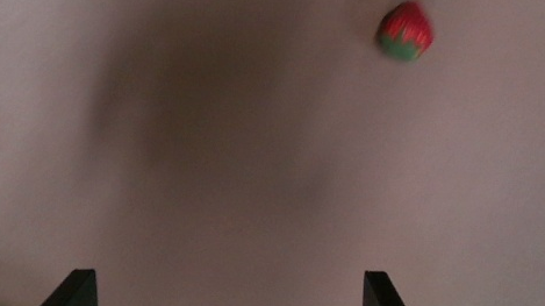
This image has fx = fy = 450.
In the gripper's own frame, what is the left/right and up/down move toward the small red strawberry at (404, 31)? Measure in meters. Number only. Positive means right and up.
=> 0.098, 0.099
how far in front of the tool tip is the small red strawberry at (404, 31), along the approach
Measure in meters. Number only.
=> 0.118
